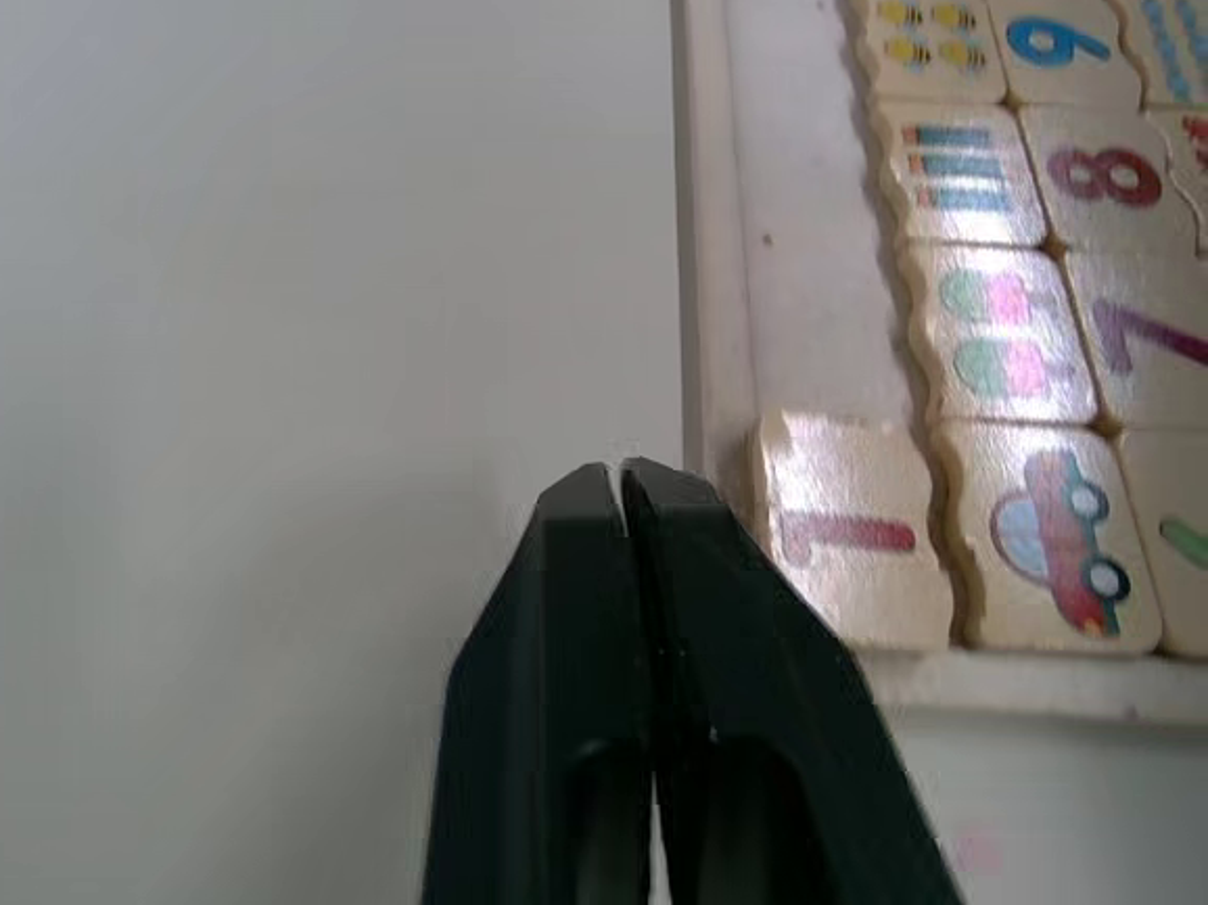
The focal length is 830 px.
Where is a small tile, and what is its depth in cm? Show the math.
Pixel: (1043, 538)
Endpoints: (1026, 428), (1067, 650)
Span in the image = √((1067 - 1026)² + (650 - 428)²) = 226 px
True span ≈ 3.5 cm
Depth = focal length × true span / span in the image = 830 × 3.5 / 226 = 12.9 cm
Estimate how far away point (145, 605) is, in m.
0.12
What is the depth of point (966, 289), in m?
0.14
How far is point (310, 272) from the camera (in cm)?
14.9
